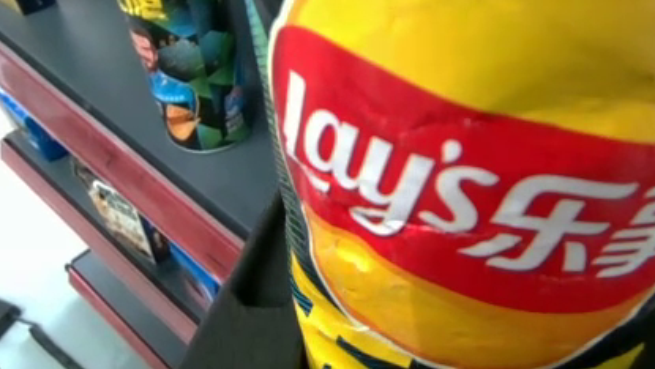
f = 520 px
Query: depth from camera for the held can @ (523, 153)
Use inches.
Result: 1.7
Query: depth check: the spot at (40, 62) vs the spot at (112, 208), which is farther
Result: spot at (112, 208)
Query: how far between the held can @ (523, 153) and the standing can @ (174, 26)
Use inches.
Result: 11.6
Query: What is the depth value of the standing can @ (174, 26)? Use inches.
Result: 12.0
Query: Estimate depth: the spot at (89, 223). Use inches.
Result: 35.7
Query: dist the spot at (578, 193) to the spot at (112, 208)? Use inches.
Result: 32.1
Query: How far is the spot at (93, 43) from me, looking through this camera? Use inches.
Result: 18.8
